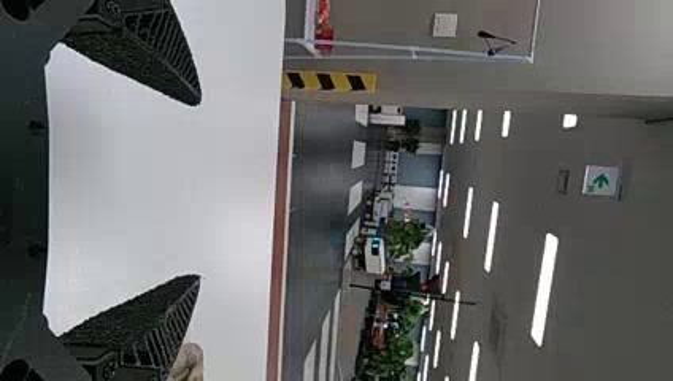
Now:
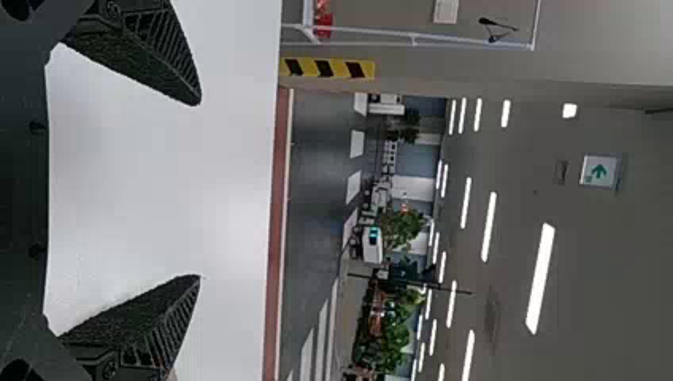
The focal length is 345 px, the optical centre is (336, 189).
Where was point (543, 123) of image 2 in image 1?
[544, 133]
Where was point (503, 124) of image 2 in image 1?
[504, 134]
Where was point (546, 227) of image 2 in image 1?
[550, 237]
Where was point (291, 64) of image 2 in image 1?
[293, 77]
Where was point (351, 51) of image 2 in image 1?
[352, 64]
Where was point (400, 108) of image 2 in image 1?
[401, 119]
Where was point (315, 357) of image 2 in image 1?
[317, 370]
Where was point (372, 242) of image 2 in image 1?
[374, 252]
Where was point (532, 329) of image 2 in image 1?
[537, 340]
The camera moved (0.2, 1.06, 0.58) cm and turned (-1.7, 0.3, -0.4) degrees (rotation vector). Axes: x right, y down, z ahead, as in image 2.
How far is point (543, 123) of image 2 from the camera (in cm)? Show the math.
In image 1: (544, 133)
Lens distortion: small
Corrected for the turn = (544, 133) rotated by (1.7, -0.3, 0.4) degrees = (543, 124)
Shift in y = 124 − 123 = 1 px, too small to triangulate
Depth ≈ 427.5 cm
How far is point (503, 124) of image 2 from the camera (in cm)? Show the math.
In image 1: (504, 134)
Lens distortion: small
Corrected for the turn = (504, 134) rotated by (1.7, -0.3, 0.4) degrees = (503, 125)
Shift in y = 125 − 124 = 1 px, too small to triangulate
Depth ≈ 596.2 cm
